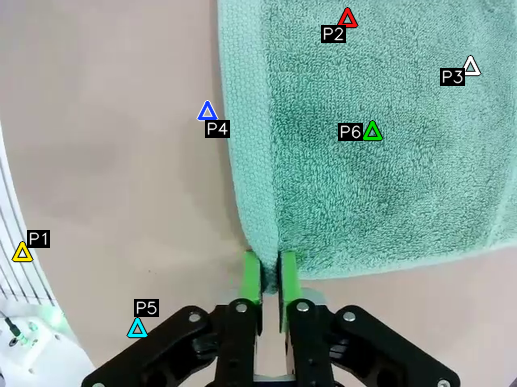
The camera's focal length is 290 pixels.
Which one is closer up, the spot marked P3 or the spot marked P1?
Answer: The spot marked P3.
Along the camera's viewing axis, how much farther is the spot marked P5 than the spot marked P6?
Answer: 45 mm.
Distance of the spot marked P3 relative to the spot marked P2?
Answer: 74 mm.
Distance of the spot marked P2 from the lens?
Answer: 110 mm.
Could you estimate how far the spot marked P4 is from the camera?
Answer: 126 mm.
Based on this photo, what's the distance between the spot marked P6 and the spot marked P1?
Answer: 432 mm.
